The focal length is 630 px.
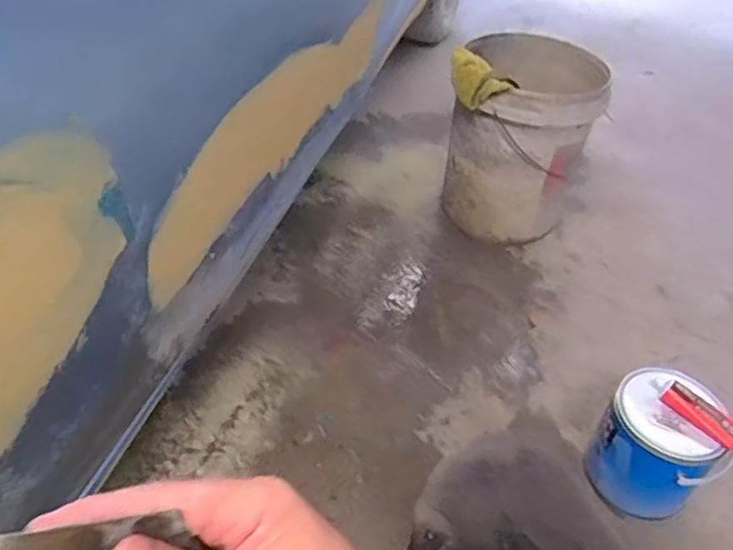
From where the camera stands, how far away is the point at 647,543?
0.958m

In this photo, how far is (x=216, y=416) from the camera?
101.9 centimetres

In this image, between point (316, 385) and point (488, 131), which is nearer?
point (316, 385)

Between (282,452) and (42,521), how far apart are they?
31.53 inches

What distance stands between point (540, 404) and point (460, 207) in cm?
49.4

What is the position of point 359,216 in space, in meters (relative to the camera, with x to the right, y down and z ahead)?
(-0.016, -0.135, 1.454)

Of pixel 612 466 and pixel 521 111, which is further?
pixel 521 111

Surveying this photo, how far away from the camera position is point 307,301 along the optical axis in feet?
4.099

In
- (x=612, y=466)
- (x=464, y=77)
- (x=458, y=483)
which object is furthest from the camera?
(x=464, y=77)

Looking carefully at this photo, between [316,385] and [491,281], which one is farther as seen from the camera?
[491,281]

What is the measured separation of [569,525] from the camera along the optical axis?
43.6cm

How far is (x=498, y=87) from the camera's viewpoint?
3.846 ft

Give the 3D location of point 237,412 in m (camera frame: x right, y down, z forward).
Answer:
(-0.210, 0.224, 1.030)

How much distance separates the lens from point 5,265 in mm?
398

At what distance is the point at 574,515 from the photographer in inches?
17.36

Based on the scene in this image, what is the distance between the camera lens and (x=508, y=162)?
1.259 meters

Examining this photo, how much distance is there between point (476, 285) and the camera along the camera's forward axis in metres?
1.315

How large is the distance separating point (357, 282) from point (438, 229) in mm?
231

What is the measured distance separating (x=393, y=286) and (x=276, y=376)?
12.73 inches

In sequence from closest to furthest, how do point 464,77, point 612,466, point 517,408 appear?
point 612,466 → point 517,408 → point 464,77

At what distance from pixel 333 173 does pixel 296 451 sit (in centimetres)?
82.4

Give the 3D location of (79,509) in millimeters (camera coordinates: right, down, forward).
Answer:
(-97, 80, 214)

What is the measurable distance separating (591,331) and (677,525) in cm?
35.6
